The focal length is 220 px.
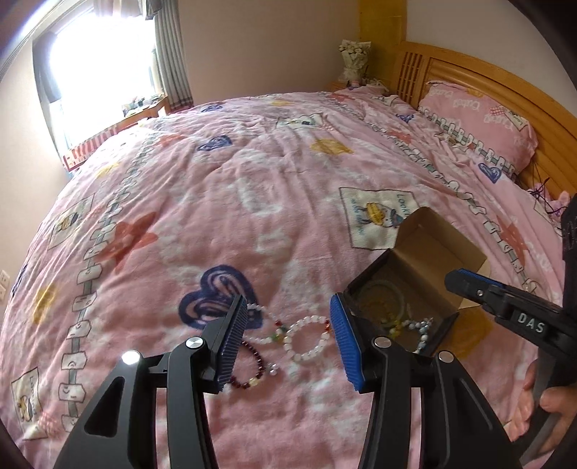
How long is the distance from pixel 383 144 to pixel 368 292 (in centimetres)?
56.2

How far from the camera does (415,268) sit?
0.284m

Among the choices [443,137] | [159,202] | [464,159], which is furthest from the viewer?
[443,137]

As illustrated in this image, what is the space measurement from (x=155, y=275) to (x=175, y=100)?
233.8cm

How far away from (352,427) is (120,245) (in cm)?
51.0

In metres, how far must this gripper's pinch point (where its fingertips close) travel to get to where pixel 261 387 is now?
0.175

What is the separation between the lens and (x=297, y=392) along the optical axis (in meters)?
0.230

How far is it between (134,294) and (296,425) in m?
0.314

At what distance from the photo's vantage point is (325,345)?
27.0cm

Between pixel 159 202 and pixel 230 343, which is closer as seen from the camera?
pixel 230 343

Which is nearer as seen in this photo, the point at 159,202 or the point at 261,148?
the point at 159,202

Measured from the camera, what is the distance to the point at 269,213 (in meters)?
0.415

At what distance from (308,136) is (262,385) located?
0.682m

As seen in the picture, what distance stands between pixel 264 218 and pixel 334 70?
1.808 metres

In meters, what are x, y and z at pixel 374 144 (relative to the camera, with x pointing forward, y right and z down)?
(0.623, 0.284, -0.336)

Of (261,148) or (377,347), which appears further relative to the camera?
(261,148)

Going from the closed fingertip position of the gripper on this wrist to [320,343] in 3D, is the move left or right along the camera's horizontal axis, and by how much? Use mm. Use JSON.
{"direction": "right", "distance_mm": 44}

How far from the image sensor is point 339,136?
663 millimetres

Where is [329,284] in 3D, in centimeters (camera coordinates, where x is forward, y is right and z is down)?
(32.0, 6.3, 5.4)

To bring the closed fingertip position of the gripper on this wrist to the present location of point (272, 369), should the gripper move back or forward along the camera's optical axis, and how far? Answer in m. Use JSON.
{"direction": "forward", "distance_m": 0.120}

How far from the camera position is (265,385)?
0.776 ft

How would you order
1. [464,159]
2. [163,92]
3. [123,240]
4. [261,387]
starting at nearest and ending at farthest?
[261,387] → [123,240] → [464,159] → [163,92]

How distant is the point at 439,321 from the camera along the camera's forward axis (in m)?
0.265

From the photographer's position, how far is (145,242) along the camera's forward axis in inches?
14.68

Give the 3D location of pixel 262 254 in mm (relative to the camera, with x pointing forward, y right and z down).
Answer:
(353, -39, 11)

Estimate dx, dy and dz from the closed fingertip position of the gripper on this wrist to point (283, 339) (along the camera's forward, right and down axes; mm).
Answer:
(148, -5, 87)

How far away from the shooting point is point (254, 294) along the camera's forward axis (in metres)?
0.318
